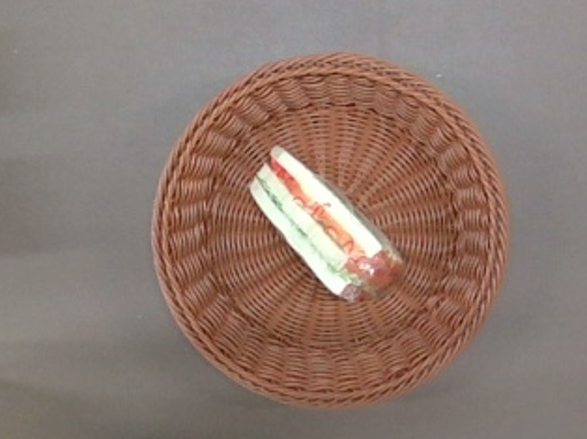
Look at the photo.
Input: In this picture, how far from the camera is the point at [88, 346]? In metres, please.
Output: Estimated at 0.640 m.
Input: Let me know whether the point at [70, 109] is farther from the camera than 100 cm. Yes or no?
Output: No.
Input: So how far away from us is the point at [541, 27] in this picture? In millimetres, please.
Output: It's roughly 600 mm from the lens.
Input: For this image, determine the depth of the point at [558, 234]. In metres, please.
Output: Roughly 0.616 m.
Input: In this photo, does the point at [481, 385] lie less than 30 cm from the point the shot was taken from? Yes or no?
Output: No.
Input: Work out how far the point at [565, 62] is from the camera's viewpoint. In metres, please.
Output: 0.602 m from the camera.
